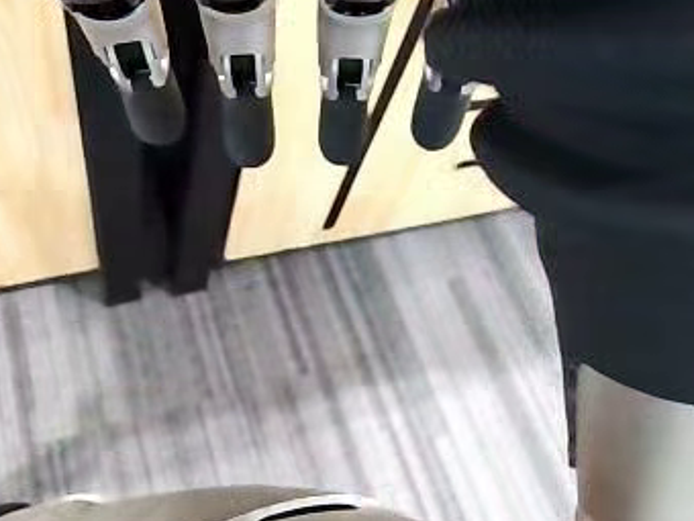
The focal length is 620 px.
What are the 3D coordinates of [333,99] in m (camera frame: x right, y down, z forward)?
(-0.004, -0.044, 0.173)

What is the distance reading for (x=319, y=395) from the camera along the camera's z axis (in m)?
0.751

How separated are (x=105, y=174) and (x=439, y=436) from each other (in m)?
0.498

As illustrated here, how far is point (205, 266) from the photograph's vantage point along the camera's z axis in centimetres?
72.0

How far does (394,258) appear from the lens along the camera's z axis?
2.903 ft

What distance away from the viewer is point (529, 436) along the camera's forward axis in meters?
0.798

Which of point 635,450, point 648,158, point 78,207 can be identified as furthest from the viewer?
point 78,207

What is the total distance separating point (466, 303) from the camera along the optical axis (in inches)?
34.50

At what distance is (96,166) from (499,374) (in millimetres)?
571

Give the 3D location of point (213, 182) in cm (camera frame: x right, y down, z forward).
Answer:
(-12.6, -7.2, 57.8)

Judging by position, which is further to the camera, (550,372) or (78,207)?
(550,372)

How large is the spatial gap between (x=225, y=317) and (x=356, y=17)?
0.660 m

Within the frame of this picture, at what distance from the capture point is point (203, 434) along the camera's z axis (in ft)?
2.264

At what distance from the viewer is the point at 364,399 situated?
0.764 metres

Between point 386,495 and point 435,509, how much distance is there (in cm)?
6.2

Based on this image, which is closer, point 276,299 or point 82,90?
point 82,90

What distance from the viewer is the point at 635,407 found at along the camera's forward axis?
0.085 metres

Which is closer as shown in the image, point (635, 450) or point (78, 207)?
point (635, 450)

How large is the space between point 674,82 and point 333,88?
4.71 inches

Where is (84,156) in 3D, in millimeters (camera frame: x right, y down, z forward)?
(-216, -85, 504)

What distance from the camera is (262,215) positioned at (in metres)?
0.670

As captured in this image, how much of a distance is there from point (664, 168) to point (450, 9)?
0.031 m

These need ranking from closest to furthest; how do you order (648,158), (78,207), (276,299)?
(648,158), (78,207), (276,299)
